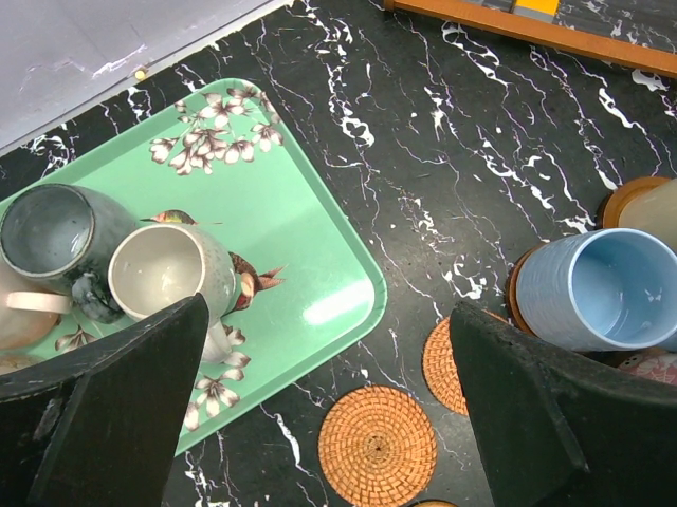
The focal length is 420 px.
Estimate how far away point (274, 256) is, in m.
0.413
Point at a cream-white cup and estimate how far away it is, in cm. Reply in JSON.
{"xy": [165, 263], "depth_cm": 38.1}
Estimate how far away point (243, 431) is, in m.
0.387
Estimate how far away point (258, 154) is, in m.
0.435
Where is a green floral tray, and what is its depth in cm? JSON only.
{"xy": [215, 163], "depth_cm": 43.4}
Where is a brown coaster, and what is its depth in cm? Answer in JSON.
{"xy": [377, 444], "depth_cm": 37.6}
